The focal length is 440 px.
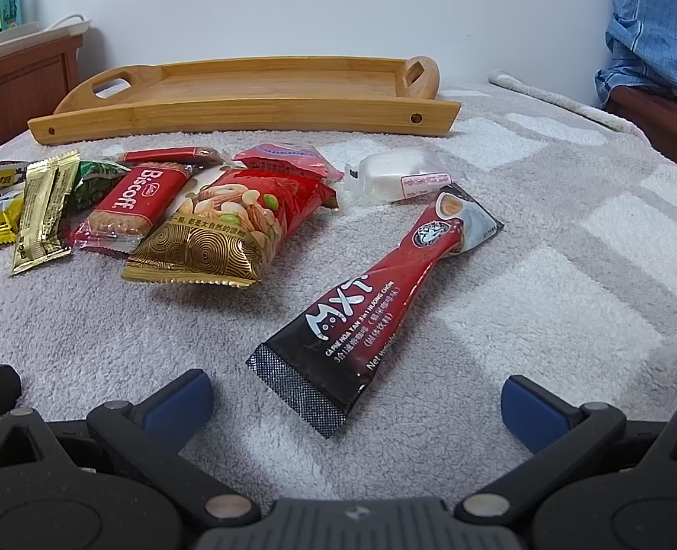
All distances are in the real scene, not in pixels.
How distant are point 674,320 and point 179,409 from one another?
0.703 feet

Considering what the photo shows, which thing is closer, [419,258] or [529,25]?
[419,258]

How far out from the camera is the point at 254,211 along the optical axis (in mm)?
173

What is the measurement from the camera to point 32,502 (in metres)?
0.05

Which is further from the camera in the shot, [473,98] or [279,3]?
[279,3]

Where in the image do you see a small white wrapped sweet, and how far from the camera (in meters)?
(399, 174), 0.223 meters

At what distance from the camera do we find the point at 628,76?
0.57 meters

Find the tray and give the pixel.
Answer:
[246, 97]

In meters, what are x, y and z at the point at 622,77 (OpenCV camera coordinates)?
(0.469, -0.330, 0.572)

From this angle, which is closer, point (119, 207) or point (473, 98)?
point (119, 207)

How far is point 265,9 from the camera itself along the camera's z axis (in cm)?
65.0

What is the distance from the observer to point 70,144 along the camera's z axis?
334mm

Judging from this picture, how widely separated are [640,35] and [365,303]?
699 mm

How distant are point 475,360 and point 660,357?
0.09 metres

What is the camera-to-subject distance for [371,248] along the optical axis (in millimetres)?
205

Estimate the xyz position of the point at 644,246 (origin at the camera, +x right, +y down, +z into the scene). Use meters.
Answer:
(0.180, -0.017, 0.216)

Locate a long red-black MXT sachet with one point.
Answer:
(369,304)

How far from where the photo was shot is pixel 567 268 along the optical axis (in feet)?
0.65

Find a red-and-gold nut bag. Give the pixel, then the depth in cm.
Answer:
(228, 227), 16.4 cm

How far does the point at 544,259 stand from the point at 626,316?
51 mm

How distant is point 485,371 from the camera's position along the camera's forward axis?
6.07 inches
